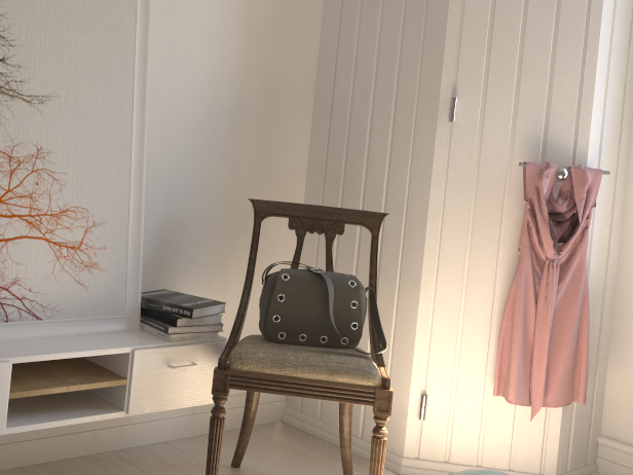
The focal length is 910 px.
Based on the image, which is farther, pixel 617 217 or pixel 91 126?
pixel 617 217

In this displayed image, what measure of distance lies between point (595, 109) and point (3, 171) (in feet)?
6.45

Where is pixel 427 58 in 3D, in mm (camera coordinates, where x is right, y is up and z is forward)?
(391, 628, 3169)

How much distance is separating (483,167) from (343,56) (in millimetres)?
709

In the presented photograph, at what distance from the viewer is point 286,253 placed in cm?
358

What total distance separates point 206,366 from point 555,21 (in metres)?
1.65

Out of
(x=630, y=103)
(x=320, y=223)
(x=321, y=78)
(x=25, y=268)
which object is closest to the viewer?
(x=25, y=268)

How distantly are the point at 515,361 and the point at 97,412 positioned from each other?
1.38 m

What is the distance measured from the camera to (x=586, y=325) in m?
3.20

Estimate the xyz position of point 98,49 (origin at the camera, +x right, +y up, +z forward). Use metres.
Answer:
(-0.69, 0.59, 2.78)

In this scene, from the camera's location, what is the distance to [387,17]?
3.30 metres

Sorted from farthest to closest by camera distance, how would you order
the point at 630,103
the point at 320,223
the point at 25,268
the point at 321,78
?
the point at 321,78, the point at 630,103, the point at 320,223, the point at 25,268

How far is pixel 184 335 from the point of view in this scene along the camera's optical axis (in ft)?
9.44

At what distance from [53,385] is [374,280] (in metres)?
1.09

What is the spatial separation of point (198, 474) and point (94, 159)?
1073mm

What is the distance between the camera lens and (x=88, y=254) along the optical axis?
279 cm

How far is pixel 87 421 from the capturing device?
8.70 feet

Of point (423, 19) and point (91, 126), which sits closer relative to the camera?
point (91, 126)

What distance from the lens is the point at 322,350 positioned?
9.18ft

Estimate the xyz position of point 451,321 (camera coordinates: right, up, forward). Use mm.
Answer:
(461, -283, 3219)

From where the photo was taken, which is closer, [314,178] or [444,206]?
[444,206]

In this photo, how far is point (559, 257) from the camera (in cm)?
314

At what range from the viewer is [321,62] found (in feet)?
11.6
